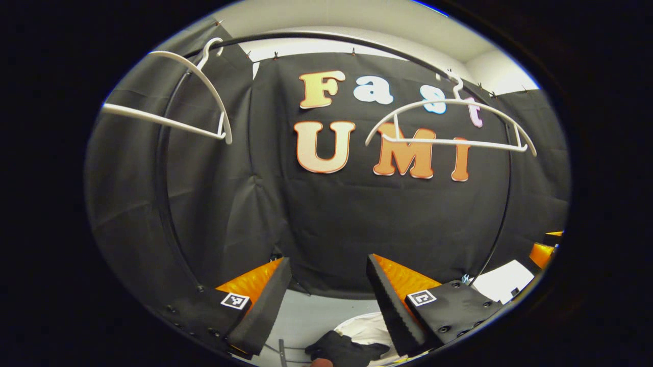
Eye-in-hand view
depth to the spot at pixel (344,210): 0.859 m
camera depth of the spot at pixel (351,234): 0.862 m
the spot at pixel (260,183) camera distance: 0.891 m
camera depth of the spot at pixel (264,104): 0.837 m
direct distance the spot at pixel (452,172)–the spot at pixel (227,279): 1.397 m
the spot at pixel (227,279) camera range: 0.595 m
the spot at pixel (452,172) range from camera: 0.724 m
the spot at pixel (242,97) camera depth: 0.742 m
